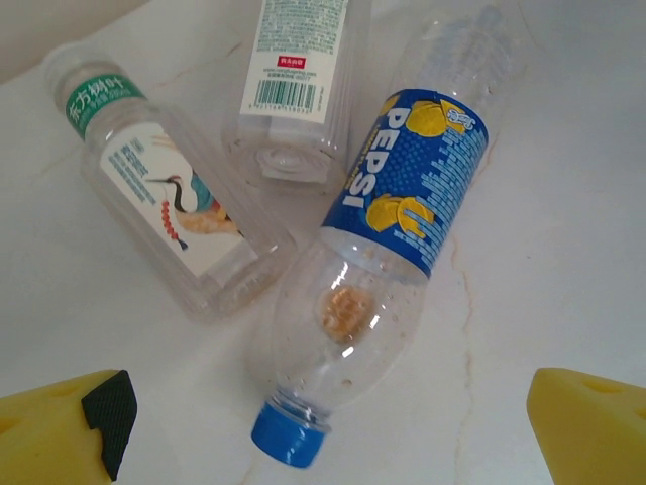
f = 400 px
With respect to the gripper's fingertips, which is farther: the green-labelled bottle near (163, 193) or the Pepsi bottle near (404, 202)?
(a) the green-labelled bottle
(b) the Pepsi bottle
a
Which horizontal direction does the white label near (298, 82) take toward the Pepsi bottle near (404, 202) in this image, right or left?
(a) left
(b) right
b
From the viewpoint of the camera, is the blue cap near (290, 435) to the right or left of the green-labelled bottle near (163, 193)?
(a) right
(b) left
a
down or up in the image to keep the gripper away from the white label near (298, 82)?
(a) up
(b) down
b
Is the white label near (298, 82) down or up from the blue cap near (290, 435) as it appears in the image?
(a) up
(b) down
a
